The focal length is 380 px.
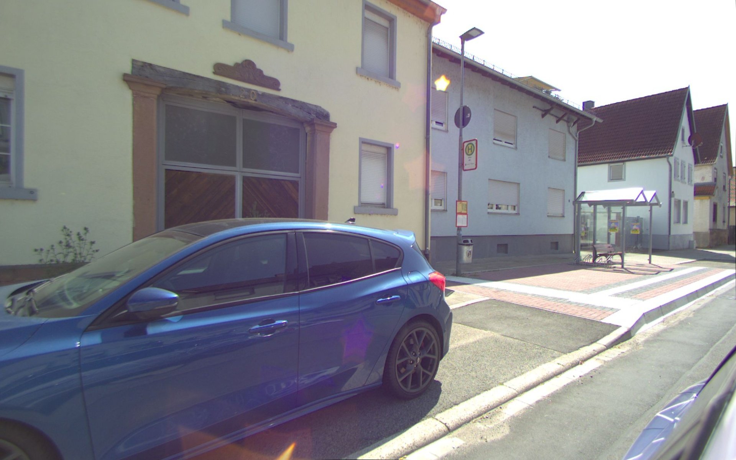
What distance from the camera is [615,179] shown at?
86.5 feet

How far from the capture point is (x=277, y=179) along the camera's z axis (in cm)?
759

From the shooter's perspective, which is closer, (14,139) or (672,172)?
(14,139)

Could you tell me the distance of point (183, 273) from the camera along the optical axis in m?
3.38

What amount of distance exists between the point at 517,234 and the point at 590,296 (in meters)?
9.52

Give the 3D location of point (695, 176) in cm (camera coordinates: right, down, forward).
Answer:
(2378, -342, 2725)

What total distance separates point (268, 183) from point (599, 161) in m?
27.2

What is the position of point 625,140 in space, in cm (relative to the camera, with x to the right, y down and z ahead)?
(1824, -571, 2647)

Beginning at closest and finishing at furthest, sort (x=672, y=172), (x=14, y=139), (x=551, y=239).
(x=14, y=139)
(x=551, y=239)
(x=672, y=172)

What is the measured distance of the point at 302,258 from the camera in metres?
2.62

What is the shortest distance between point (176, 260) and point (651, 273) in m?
12.9

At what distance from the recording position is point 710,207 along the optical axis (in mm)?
31951

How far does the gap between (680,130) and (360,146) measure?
25.6 meters

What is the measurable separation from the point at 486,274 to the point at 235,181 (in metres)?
6.98

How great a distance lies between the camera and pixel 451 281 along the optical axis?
884cm

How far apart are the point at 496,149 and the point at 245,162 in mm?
11225

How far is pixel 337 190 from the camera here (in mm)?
8138

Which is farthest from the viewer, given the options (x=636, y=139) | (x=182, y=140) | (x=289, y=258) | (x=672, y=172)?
(x=636, y=139)

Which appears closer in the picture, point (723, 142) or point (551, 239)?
point (551, 239)

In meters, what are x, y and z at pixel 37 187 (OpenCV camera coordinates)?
(-4.34, -0.49, 5.08)

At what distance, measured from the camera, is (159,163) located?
6.29 m

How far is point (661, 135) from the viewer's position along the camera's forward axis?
81.4ft

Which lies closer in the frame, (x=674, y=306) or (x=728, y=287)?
(x=674, y=306)
